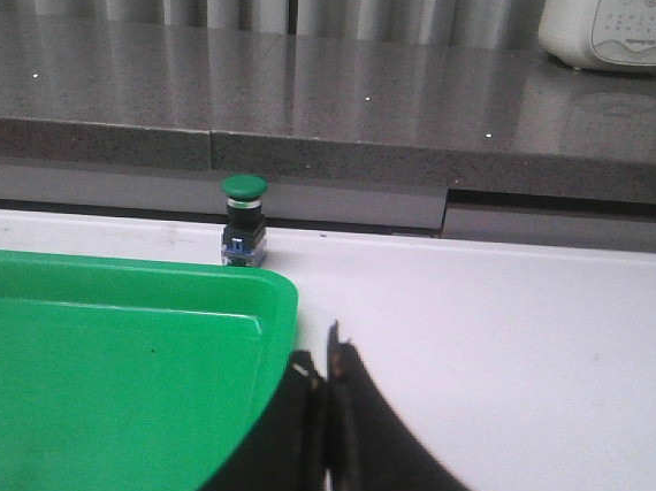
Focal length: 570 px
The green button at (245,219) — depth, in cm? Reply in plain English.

Relative to the camera, the green button at (245,219) sits at a depth of 46.2 centimetres.

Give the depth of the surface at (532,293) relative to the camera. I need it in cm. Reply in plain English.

The distance between the lens and the surface at (532,293) is 48.9 centimetres.

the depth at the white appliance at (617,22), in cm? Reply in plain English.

The distance from the camera to the white appliance at (617,22) is 83.7 centimetres.

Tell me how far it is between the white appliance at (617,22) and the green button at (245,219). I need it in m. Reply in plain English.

The segment joining the white appliance at (617,22) and the green button at (245,219) has a length of 0.686 metres.

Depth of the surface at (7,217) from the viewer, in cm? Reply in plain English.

Seen from the camera, the surface at (7,217) lies at a depth of 53.6 centimetres.

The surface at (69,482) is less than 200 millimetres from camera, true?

no

